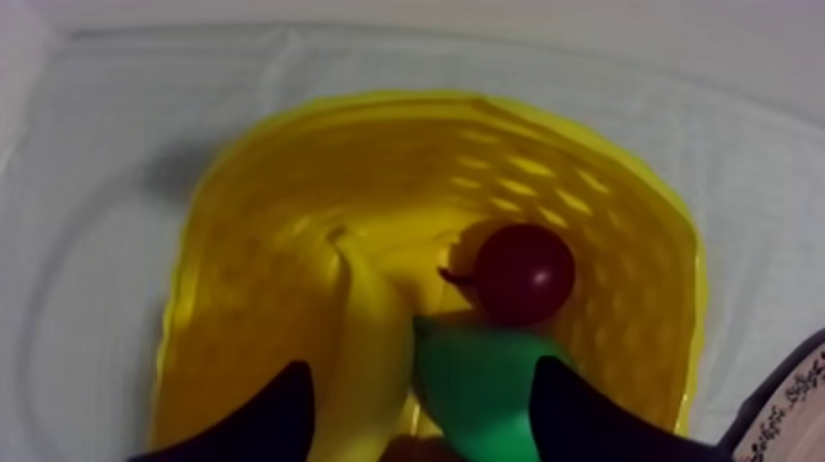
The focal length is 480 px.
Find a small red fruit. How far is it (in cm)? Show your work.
Position in the image: (526, 273)
Edges: (478, 304), (566, 245)
Size in the image = √((566 − 478)² + (304 − 245)²) = 106 px
Real size ≈ 5.3 cm
Distance = focal length × real size ÷ size in the image = 480 × 5.3 ÷ 106 = 24.0 cm
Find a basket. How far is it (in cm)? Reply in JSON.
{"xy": [246, 246], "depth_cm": 19.5}
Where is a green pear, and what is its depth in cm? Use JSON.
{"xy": [479, 387], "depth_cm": 20.7}
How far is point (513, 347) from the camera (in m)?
0.211
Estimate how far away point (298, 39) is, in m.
0.306
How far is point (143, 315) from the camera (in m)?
0.277
